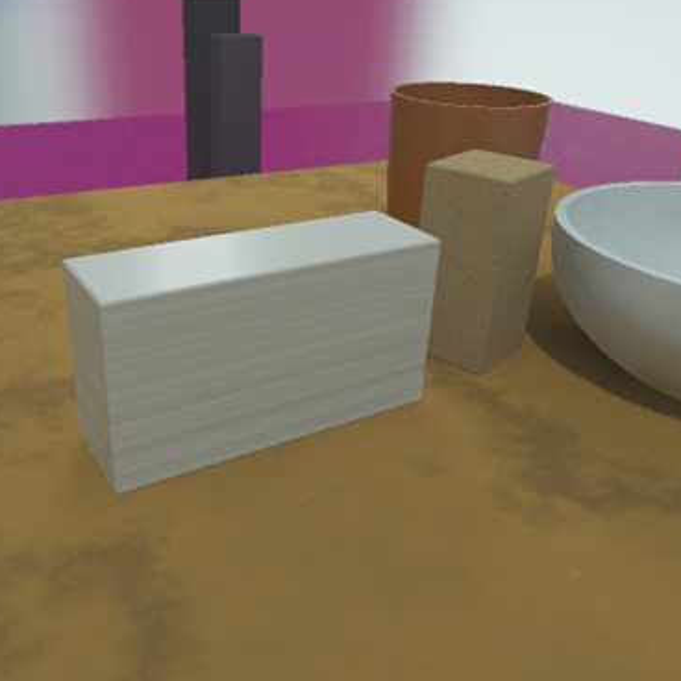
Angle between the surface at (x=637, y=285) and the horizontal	88°
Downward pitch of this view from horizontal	27°
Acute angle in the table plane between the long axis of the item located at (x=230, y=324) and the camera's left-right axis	34°
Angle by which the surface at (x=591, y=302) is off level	73°
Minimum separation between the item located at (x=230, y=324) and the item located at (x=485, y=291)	0.9 inches
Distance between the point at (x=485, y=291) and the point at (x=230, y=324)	4.4 inches
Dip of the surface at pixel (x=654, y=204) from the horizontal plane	85°
